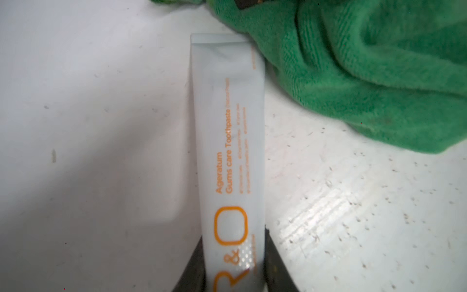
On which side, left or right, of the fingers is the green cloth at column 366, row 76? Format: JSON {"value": "right"}
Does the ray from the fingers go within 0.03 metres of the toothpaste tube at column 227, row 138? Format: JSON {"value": false}
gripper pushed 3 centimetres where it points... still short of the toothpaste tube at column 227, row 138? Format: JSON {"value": false}
